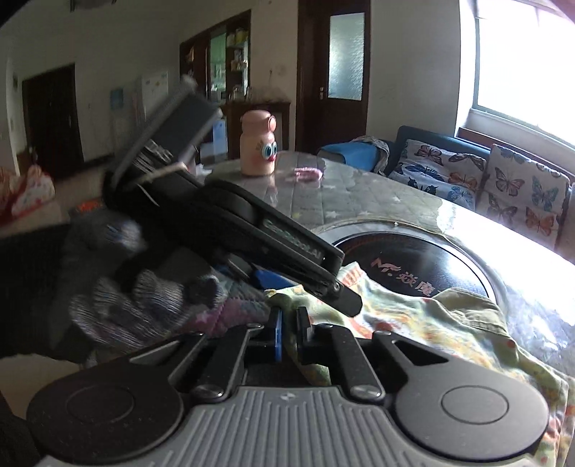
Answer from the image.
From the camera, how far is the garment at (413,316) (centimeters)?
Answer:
23.4cm
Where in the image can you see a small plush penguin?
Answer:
This photo doesn't show any small plush penguin.
